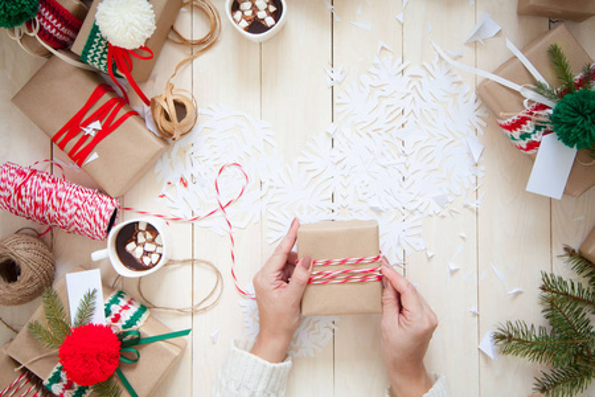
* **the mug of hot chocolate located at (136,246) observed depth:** 33 inches.
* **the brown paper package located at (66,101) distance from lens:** 32 inches.
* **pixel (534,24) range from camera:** 34 inches.
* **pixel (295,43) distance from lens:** 34 inches.
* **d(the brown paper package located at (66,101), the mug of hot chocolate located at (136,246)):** 8 inches.
